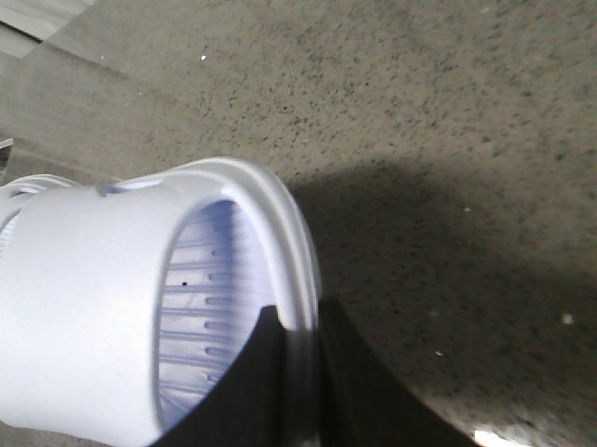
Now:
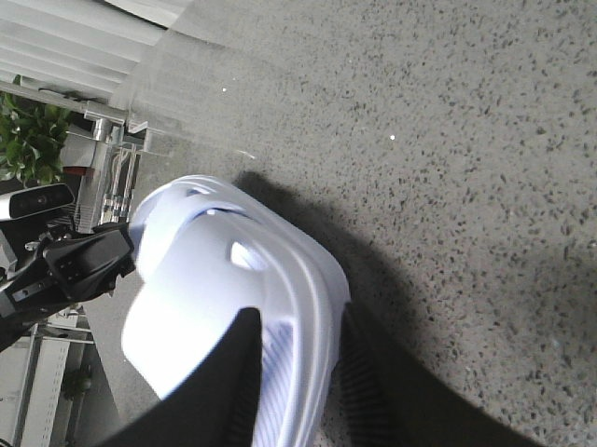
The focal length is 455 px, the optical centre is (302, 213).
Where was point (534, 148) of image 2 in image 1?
[480, 153]
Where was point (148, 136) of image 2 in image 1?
[12, 157]
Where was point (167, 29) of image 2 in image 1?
[41, 42]
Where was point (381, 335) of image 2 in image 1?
on the gripper
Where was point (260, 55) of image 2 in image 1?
[173, 72]
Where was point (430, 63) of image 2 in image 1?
[372, 83]
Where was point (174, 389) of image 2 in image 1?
on the gripper
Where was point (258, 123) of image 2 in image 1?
[174, 139]
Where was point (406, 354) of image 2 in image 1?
on the gripper
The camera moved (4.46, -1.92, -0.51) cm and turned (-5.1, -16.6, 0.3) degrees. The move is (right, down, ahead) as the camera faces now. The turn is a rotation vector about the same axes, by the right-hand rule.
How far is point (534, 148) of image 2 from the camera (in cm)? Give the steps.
Match in image 1: (480, 153)
Lens distortion: small
Without the rotation = (480, 153) rotated by (5.1, 16.6, -0.3) degrees = (662, 94)
Disparity in x = 662 - 534 = 128 px
Pixels from centre = 662 - 302 = 360 px
Depth = (focal length * move right - pixels from centre * move ahead) / disparity = (455 * 4.46 - 360 * (-0.51)) / 128 = (2029.3 - (-183.6)) / 128 = 2212.9 / 128 = 17.3 cm
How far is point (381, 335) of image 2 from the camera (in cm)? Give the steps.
Match in image 1: it moves with the camera, so can't triangulate
Depth by eye ≈ 9.4 cm
